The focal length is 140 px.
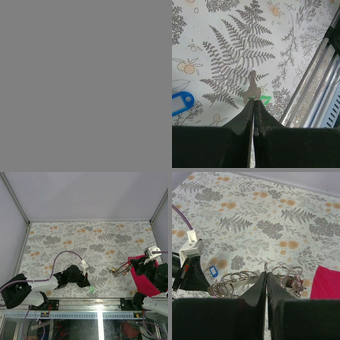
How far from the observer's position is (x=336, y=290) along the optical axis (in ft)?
1.373

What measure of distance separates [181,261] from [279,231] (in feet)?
1.254

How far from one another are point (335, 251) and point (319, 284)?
0.159m

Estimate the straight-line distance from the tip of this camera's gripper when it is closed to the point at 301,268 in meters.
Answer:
0.368

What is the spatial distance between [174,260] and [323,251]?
49.2cm

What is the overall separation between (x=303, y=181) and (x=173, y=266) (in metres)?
0.687

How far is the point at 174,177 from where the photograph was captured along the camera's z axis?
0.844m

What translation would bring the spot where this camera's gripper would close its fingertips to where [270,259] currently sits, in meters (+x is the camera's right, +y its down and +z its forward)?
(0.042, -0.006, 0.374)

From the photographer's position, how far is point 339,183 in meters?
0.603

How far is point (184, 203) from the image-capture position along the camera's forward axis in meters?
0.734

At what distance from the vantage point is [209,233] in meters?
0.620

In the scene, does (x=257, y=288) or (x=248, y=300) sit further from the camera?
(x=257, y=288)

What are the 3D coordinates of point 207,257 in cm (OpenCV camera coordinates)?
(-19.3, 0.6, 56.3)

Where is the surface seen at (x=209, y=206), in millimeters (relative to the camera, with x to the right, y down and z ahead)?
(-229, -248, 701)

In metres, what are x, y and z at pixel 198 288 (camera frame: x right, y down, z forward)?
(-0.177, 0.099, 0.433)

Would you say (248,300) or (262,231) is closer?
(248,300)

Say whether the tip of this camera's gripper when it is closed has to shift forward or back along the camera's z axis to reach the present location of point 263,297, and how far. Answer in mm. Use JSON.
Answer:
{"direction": "back", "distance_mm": 69}

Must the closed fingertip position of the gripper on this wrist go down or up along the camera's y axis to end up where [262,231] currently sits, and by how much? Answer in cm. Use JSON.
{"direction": "up", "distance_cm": 12.6}

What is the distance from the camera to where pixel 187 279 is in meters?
0.401

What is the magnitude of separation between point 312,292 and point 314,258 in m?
0.134

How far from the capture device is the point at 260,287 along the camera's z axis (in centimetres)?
9.8

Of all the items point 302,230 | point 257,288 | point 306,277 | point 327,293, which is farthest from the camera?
point 302,230

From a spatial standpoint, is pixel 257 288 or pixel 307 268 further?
pixel 307 268

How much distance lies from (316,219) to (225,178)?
22.23 inches

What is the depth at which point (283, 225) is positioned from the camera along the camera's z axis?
0.591m

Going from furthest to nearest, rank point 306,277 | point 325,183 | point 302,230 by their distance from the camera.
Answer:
point 325,183 → point 302,230 → point 306,277

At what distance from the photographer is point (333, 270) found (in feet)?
1.472
